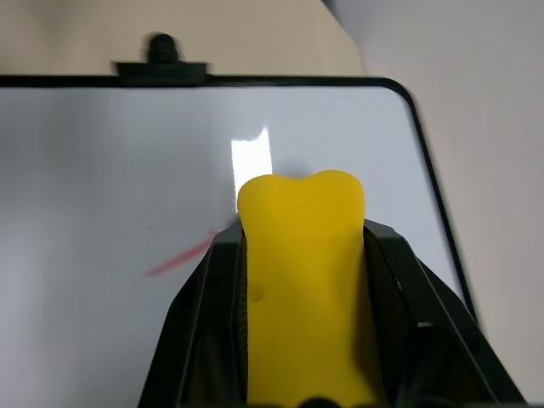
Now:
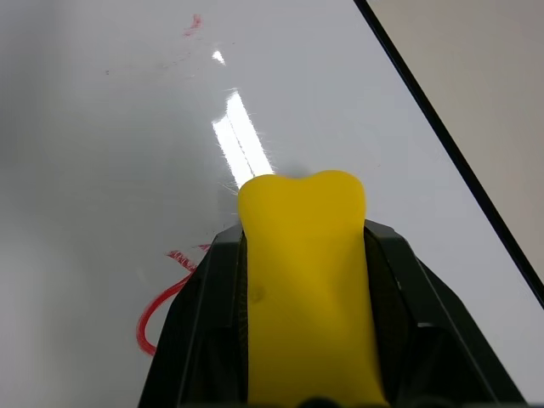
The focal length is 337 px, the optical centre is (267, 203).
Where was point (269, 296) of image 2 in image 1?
moved
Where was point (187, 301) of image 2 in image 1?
on the gripper
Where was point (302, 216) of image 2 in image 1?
moved
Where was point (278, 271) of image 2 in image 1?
moved
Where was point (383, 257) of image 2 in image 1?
on the gripper
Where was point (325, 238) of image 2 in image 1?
moved
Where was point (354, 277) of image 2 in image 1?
moved
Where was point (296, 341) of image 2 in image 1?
moved
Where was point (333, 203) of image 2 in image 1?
moved
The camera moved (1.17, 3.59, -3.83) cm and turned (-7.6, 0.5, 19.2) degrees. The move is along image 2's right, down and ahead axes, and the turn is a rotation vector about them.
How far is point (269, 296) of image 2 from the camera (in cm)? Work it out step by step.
Same point in image 1: it moved, so can't triangulate
Depth by eye ≈ 7.9 cm
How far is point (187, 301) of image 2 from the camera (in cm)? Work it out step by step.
Same point in image 1: it moves with the camera, so can't triangulate
Depth by eye ≈ 6.7 cm
